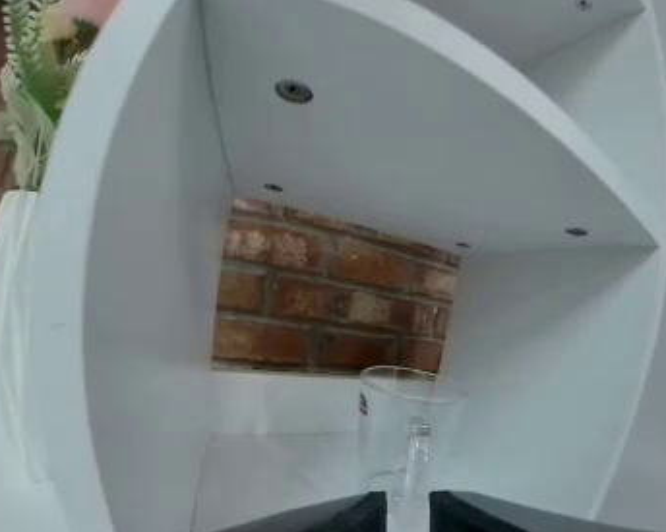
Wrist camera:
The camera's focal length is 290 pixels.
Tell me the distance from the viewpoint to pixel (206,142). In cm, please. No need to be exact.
14

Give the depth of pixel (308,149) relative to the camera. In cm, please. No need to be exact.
17

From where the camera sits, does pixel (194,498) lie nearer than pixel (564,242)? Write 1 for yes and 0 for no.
1

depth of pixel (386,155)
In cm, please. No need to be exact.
16

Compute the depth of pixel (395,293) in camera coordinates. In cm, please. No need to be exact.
41

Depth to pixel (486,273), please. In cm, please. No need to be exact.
29

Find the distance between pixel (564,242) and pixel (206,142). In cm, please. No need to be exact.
24

